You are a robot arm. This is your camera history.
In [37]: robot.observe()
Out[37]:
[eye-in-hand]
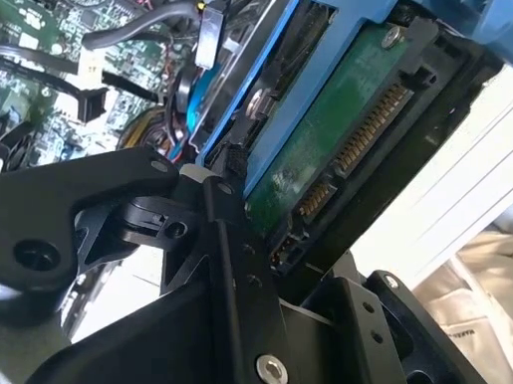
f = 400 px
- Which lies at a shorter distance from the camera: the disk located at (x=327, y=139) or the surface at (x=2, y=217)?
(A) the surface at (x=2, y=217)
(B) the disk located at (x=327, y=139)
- A
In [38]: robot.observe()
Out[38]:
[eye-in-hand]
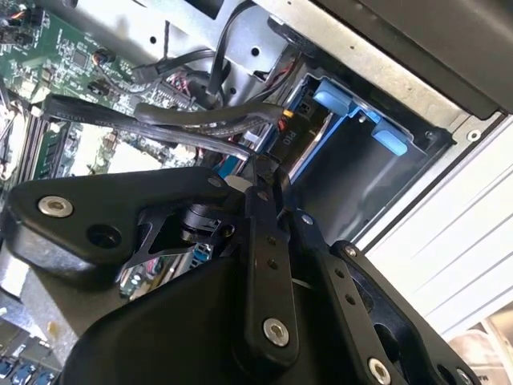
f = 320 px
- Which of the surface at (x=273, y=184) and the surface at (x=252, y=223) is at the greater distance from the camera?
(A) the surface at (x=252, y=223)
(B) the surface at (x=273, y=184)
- B
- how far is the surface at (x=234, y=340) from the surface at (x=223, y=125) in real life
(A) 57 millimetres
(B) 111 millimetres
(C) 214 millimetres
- B
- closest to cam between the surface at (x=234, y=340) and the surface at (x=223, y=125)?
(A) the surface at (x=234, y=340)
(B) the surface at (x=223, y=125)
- A
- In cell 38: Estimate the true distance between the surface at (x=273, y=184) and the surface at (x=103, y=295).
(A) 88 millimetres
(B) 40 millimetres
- A
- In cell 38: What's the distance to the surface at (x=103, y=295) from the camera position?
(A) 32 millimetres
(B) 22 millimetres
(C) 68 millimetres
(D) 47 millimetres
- C
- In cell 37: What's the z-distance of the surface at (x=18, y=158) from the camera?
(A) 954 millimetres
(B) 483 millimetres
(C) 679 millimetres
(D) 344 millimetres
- D
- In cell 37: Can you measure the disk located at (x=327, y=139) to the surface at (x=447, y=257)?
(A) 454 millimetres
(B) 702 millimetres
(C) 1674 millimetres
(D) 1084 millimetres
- A
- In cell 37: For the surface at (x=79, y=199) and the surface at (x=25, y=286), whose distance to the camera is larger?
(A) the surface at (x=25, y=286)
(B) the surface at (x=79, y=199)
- B
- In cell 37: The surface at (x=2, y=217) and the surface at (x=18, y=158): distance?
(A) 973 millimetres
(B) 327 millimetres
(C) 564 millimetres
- B
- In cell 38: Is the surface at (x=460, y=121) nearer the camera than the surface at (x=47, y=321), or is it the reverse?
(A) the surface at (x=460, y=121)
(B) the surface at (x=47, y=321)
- B
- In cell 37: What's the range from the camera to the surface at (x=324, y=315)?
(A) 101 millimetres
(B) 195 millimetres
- A
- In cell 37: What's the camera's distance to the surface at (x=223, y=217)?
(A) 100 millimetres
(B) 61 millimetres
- A
